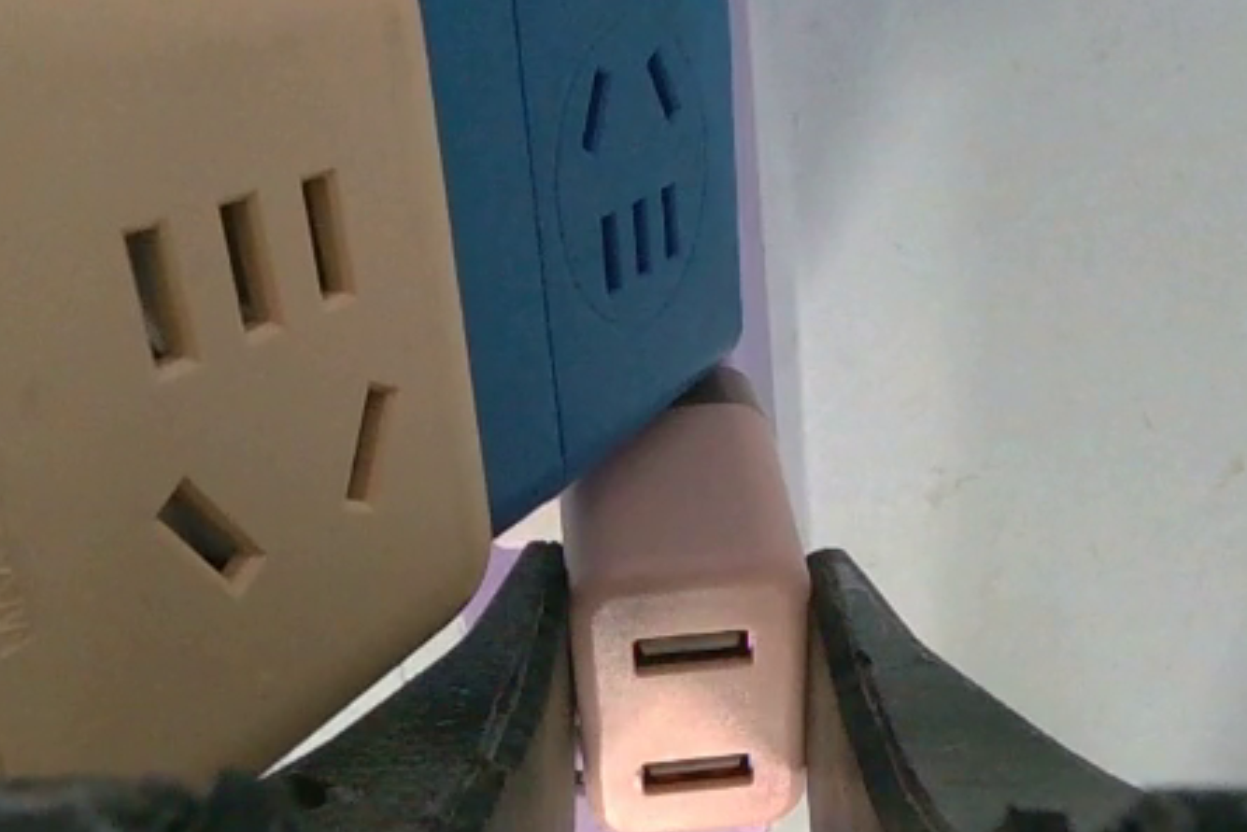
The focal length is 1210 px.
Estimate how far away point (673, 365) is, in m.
0.15
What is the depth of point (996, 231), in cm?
18.5
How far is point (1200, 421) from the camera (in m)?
0.19
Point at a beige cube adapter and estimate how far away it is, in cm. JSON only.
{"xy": [682, 544], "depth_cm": 12.4}
